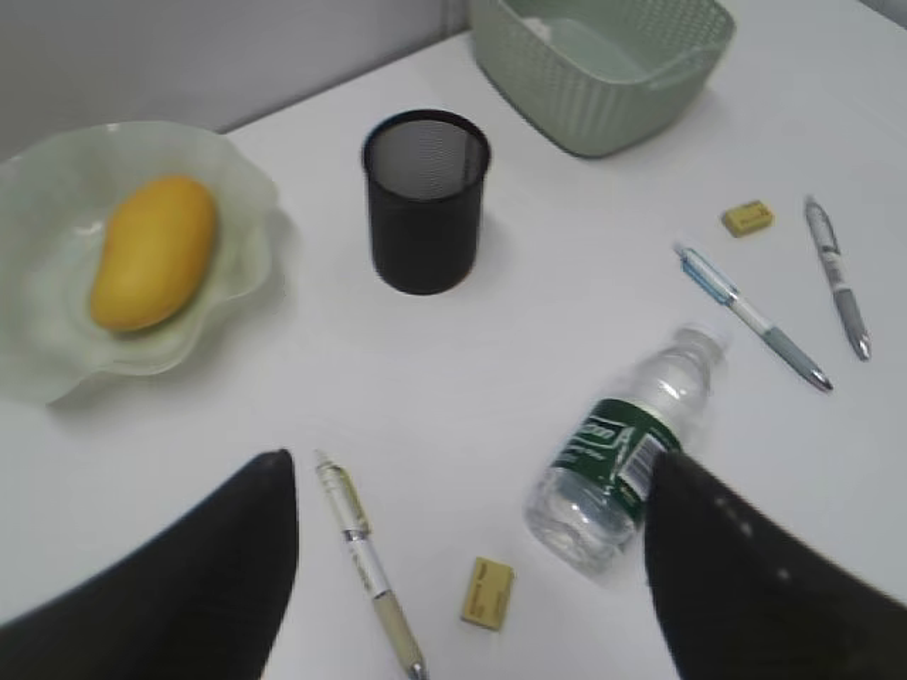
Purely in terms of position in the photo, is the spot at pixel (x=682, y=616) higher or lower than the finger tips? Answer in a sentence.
The spot at pixel (x=682, y=616) is lower in the photo.

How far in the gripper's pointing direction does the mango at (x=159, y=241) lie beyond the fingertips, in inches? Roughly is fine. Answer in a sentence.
In the gripper's forward direction, the gap from the tips to the mango at (x=159, y=241) measures 13 in.

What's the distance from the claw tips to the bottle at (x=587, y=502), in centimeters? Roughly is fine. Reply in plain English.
Straight-line range from the fingertips to the bottle at (x=587, y=502): 26 cm.

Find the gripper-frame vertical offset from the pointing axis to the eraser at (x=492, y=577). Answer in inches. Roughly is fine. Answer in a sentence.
The TCP, moving up or down in gripper coordinates to center on the eraser at (x=492, y=577), needs to go 8 in down.

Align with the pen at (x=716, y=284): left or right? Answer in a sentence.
The pen at (x=716, y=284) is positioned to the gripper's right.

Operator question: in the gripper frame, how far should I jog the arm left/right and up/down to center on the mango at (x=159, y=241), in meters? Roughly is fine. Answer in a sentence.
In the gripper's own frame, pointing the fingers straight at the mango at (x=159, y=241) calls for a shift of 0.19 m left and 0.04 m down.

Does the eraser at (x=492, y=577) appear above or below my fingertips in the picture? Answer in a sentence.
In the picture, the eraser at (x=492, y=577) is below the fingertips.

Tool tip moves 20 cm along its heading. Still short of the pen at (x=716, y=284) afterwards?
yes

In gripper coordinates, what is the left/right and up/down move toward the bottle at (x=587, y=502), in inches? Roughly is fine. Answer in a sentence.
The alignment correction needed for the bottle at (x=587, y=502) in the gripper frame is 3 in right and 6 in down.

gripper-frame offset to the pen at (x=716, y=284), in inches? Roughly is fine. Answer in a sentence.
Measured from the fingertips in gripper coordinates, the pen at (x=716, y=284) lies 7 in right, 3 in down and 15 in forward.

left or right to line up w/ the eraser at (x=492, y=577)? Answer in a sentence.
In the photo, the eraser at (x=492, y=577) is found to the right of the gripper.

